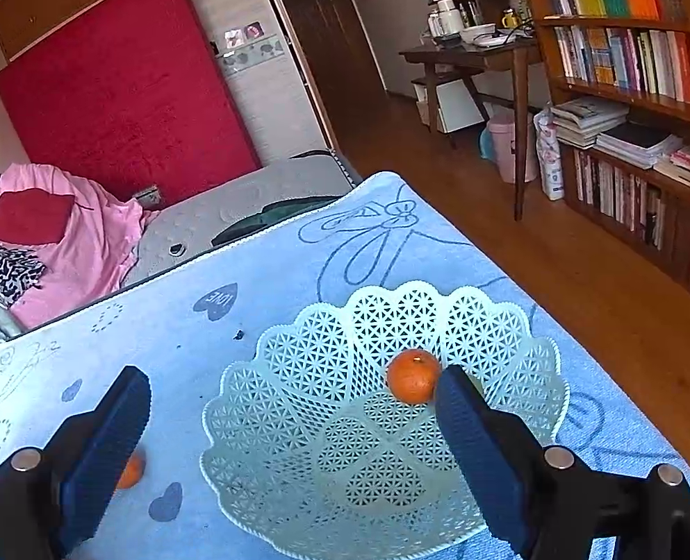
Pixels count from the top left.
- What distance is the point at (209, 511) from the camera at? No need to be exact.
- The depth is 0.26 metres.
- What distance separates the basket at (363, 471) from the camera? No need to be exact.
- Maybe 0.25 metres.
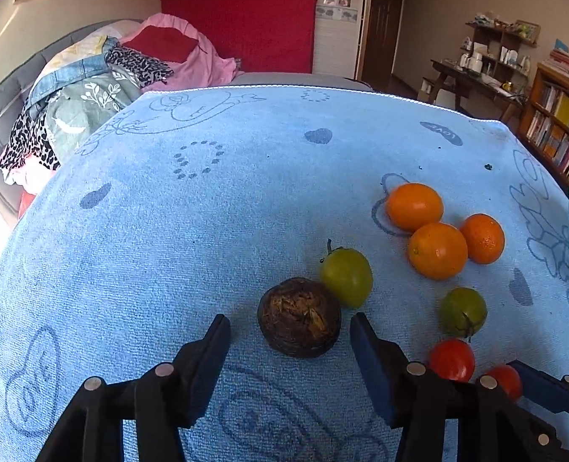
- What distance is the green tomato at (347, 275) from the camera at? No need to be exact.
- The depth is 0.13 metres.
- What distance separates the brown wrinkled fruit at (298, 317) from the camera? No need to be exact.
- Maybe 0.11 metres.
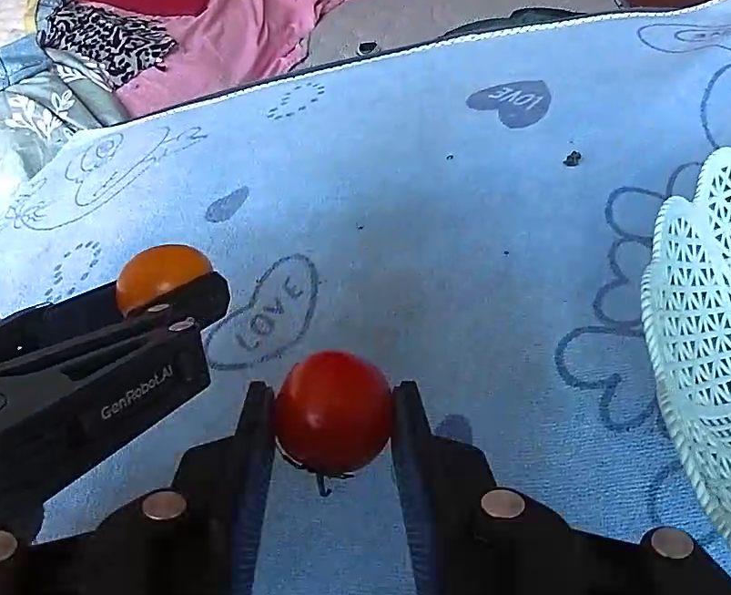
- What distance is the red cherry tomato at (334, 421) from the camera at? No need to be exact.
- The depth is 0.11 metres.
- What distance separates the orange tomato at (164, 271) from the camera? No need to be exact.
- Maybe 0.21 metres.
